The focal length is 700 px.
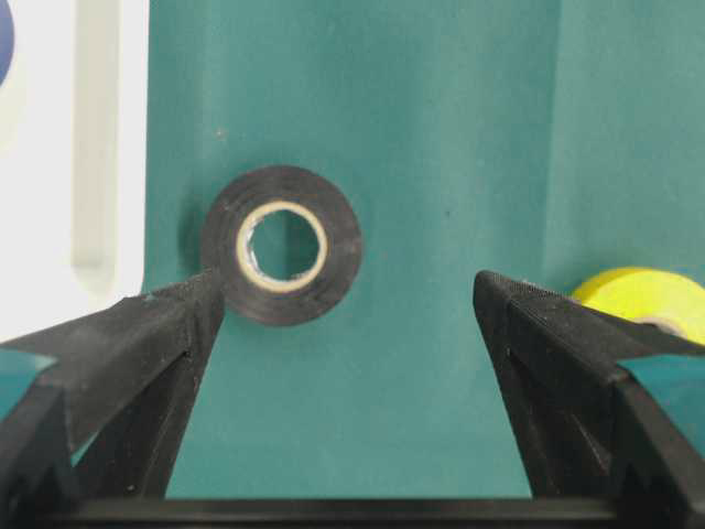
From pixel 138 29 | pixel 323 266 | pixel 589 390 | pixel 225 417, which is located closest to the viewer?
pixel 589 390

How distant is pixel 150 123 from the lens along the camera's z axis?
0.297 metres

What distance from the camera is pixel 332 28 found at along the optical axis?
296 mm

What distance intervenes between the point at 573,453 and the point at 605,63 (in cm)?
22.3

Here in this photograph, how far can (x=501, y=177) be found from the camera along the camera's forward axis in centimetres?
30.3

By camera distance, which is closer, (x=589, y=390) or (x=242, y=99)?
(x=589, y=390)

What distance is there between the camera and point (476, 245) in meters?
0.305

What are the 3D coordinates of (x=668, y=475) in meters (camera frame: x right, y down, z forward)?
(0.041, 0.027, 0.088)

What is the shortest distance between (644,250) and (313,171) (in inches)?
5.87

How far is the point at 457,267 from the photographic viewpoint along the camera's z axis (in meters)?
0.306

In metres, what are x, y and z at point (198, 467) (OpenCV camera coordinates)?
(-0.064, 0.093, 0.312)

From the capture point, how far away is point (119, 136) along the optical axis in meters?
0.261

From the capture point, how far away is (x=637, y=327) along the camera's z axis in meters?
0.119

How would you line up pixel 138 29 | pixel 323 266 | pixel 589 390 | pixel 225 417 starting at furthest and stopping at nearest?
pixel 225 417 → pixel 323 266 → pixel 138 29 → pixel 589 390

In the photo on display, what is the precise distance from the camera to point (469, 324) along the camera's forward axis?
1.011ft

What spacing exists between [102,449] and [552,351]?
8.2 centimetres

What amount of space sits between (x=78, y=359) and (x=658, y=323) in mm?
258

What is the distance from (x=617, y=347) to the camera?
4.25 inches

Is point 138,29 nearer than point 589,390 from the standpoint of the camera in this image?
No

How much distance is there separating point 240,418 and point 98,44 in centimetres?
17.1

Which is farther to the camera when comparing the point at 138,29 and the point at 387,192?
the point at 387,192

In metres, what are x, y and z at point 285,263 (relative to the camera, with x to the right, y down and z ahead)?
(-0.024, 0.002, 0.304)

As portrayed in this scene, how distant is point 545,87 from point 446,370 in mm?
130
